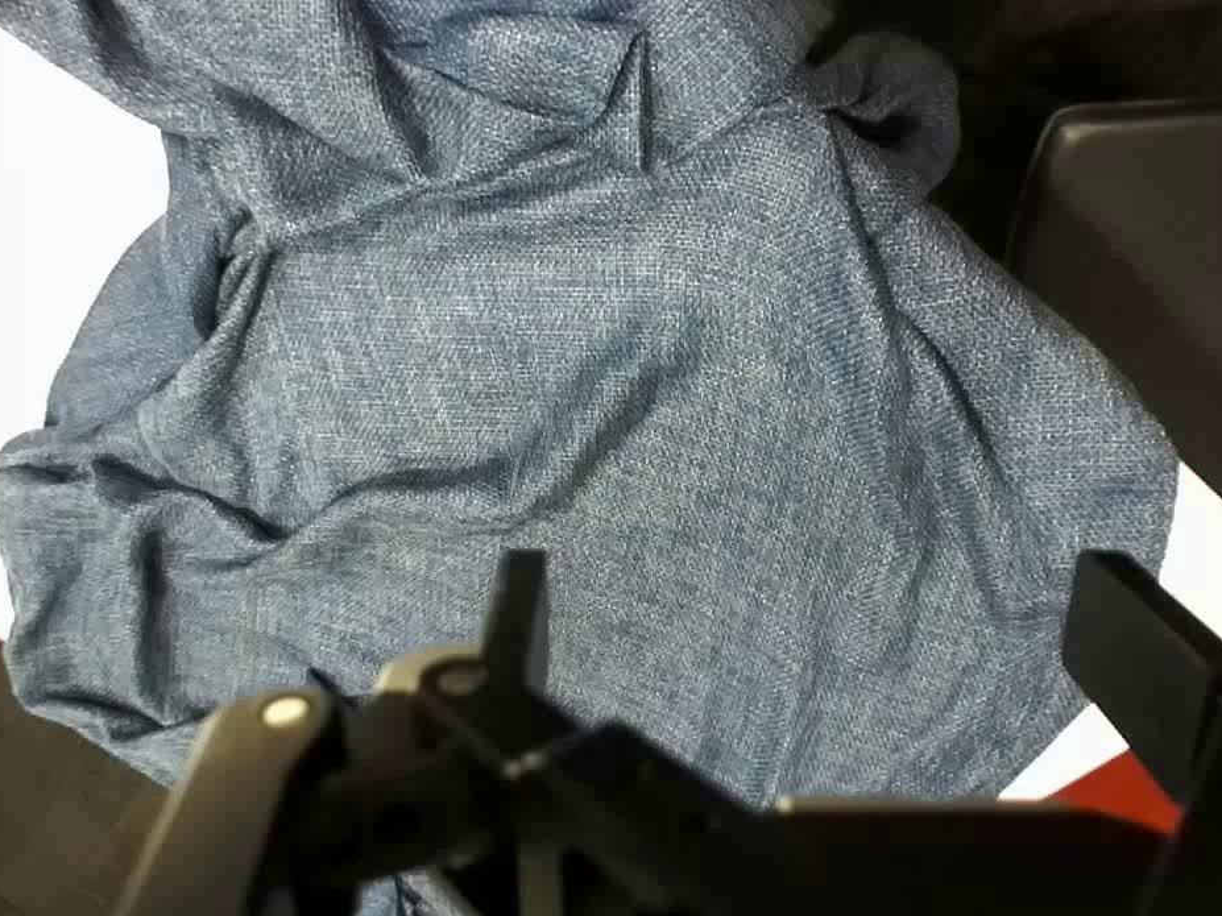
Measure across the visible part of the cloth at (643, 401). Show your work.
Actual size ≈ 71.9 cm
Endpoints: (49, 401), (1135, 401)
Apparent size = 1135 - 49 = 1086 px
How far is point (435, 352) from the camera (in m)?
0.61
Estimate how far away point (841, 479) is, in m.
0.61
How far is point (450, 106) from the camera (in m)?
0.54
